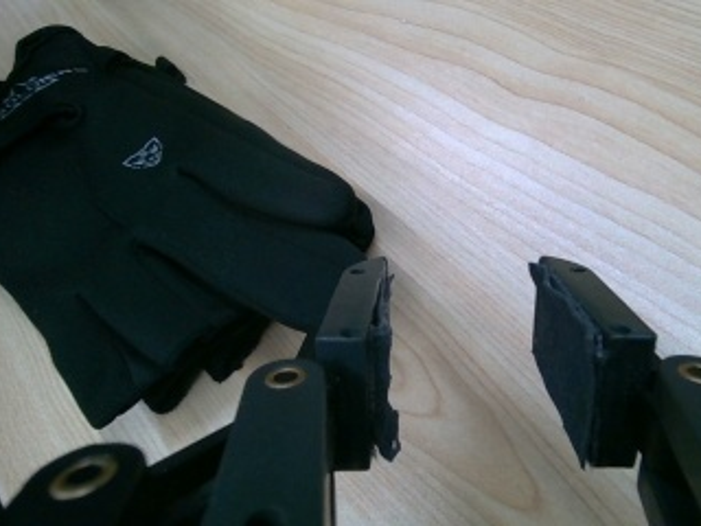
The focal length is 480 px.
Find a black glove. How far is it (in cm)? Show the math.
Location: (163, 233)
Endpoints: (15, 299), (250, 123)
Apparent size = √((250 - 15)² + (299 - 123)²) = 294 px
Real size ≈ 9.6 cm
Depth = focal length · real size / apparent size = 480 · 9.6 / 294 = 15.7 cm
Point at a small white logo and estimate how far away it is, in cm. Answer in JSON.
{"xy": [143, 158], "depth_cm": 16.2}
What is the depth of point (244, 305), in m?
0.139
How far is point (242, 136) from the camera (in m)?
0.163
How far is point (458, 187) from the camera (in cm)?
17.4
